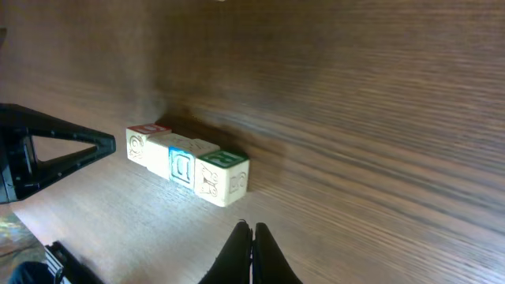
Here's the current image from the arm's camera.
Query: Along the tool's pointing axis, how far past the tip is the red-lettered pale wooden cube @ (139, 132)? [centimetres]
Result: Around 13.3 centimetres forward.
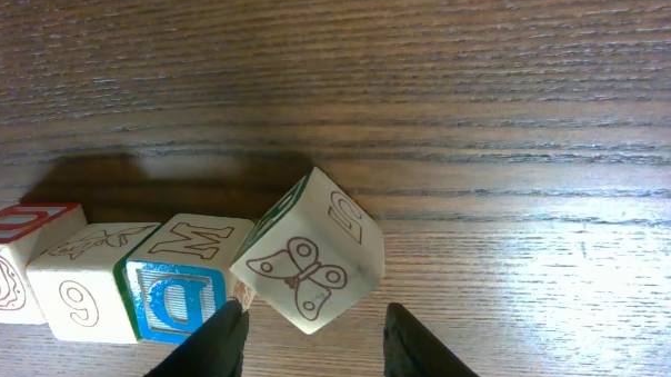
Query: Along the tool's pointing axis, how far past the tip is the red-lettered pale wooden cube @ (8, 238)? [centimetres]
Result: Around 1.9 centimetres forward.
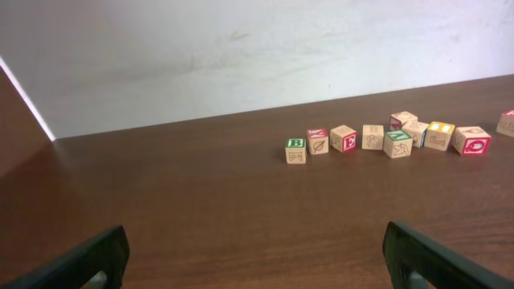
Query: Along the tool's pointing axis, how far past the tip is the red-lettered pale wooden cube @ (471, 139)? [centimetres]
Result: Around 25.5 centimetres forward.
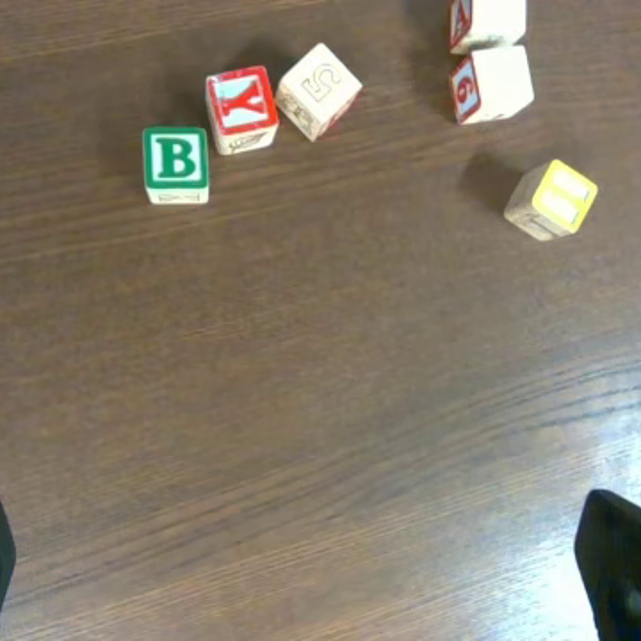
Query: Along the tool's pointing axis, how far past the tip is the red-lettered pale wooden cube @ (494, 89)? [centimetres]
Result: Around 25.5 centimetres forward.
